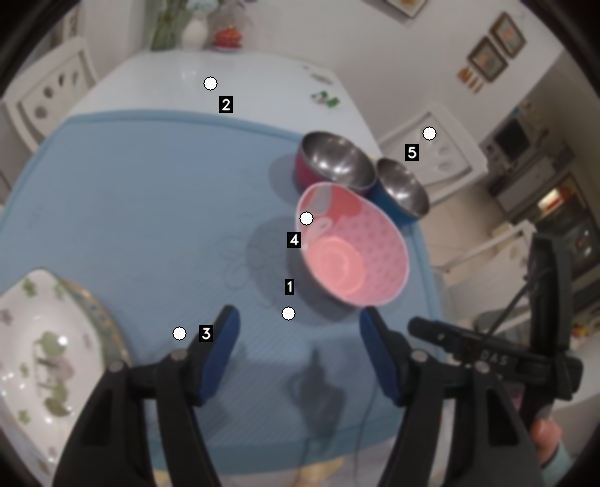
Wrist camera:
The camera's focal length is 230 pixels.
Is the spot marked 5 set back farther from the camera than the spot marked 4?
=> Yes.
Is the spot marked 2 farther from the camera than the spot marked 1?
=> Yes.
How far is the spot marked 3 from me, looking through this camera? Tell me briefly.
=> It's roughly 188 millimeters from the lens.
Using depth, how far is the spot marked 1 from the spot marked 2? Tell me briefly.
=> I'd say 540 millimeters.
